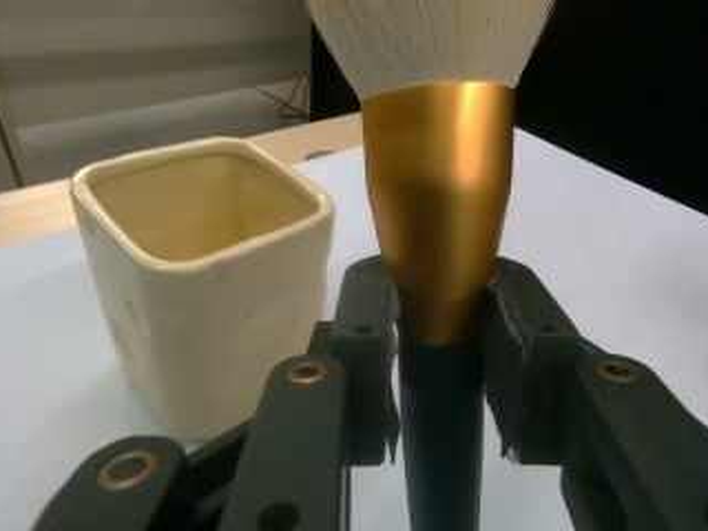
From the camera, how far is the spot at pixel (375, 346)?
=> 2.6 inches.
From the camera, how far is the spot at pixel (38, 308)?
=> 11.0 inches.
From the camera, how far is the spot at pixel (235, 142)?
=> 9.0 inches.
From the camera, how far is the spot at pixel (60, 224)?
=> 14.6 inches.
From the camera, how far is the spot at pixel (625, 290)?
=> 14.1 inches.
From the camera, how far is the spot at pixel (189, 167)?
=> 8.9 inches.
